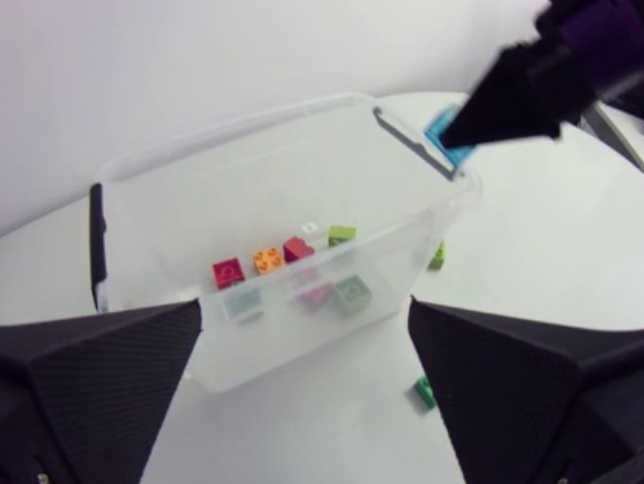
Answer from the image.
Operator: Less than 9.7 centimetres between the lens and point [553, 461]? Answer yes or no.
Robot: yes
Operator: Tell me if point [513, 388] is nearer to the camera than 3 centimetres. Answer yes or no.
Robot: no
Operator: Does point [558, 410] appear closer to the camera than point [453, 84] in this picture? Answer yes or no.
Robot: yes
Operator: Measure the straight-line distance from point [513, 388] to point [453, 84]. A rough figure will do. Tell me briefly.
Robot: About 102 centimetres.
